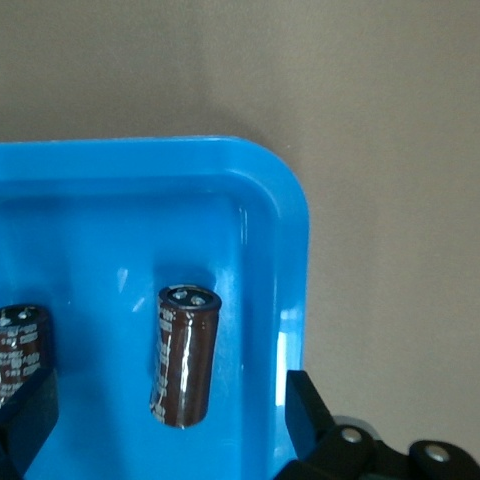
The dark brown capacitor at x=187, y=307 is roughly 1 inch across.
The longest measurement of the dark brown capacitor at x=187, y=307 is around 3 inches.
Measured from the camera, the dark brown capacitor at x=187, y=307 is 6 inches away.
